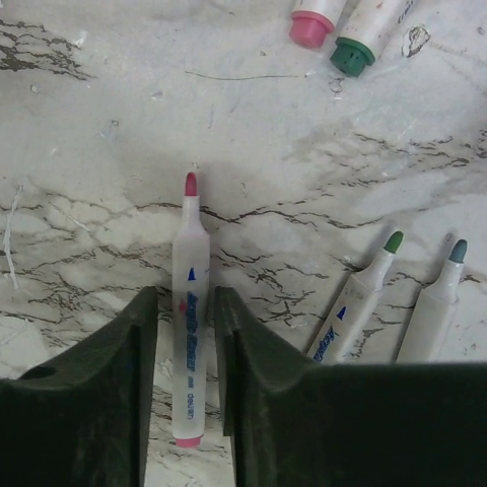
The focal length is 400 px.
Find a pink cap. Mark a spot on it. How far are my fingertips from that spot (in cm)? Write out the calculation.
Where the fingertips would meet: pixel (187, 294), depth: about 14.9 cm
Pink cap: pixel (310, 27), depth: about 11.3 cm
Ahead = object depth - fingertip depth = 11.3 - 14.9 = -3.6 cm
Right of the fingertips: about 3.7 cm
Down from the fingertips: about -8.0 cm
Distance = sqrt(ahead^2 + right^2 + down^2) = sqrt((-3.6)^2 + 3.7^2 + (-8.0)^2) = 9.5 cm
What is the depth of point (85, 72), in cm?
13.1
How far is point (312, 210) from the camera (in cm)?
13.8
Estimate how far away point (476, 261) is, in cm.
13.7
